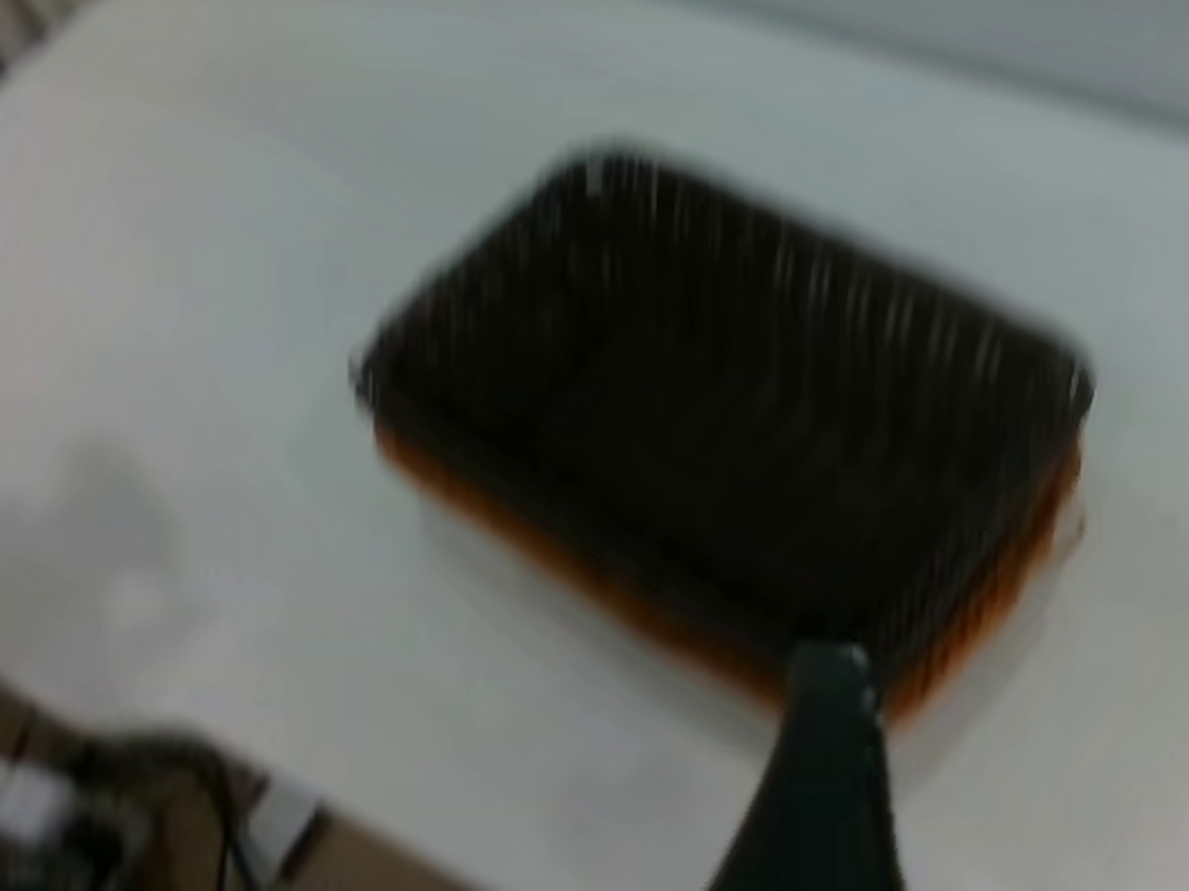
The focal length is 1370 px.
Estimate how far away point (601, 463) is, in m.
0.705
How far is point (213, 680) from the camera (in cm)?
68.5
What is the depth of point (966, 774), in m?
0.612
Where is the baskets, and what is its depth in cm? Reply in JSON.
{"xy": [732, 463], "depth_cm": 69.5}
